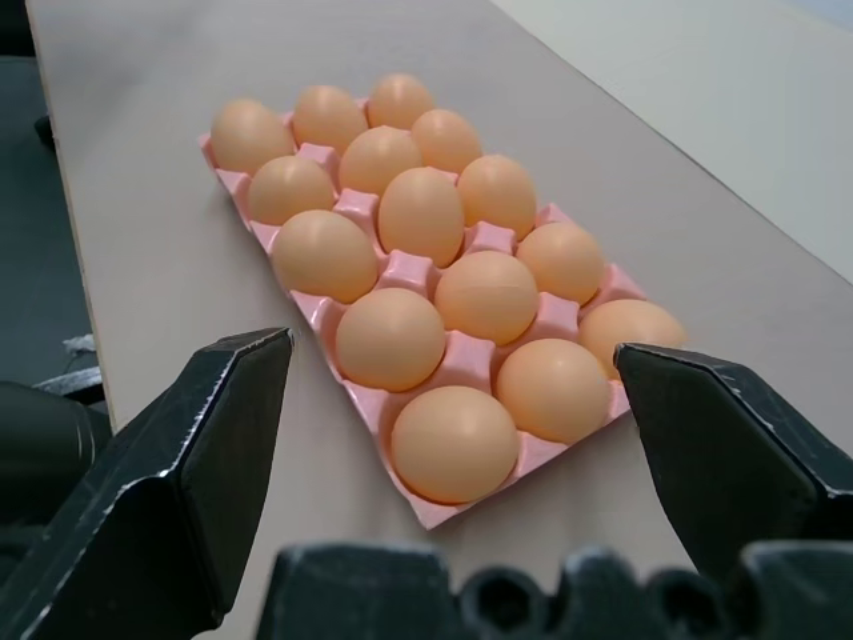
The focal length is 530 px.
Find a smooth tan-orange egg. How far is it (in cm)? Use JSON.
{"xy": [249, 134], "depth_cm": 26.3}
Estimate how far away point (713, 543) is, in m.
0.072
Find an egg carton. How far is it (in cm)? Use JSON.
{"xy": [472, 360], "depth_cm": 19.4}
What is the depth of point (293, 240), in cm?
20.8
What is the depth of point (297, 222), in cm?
21.1
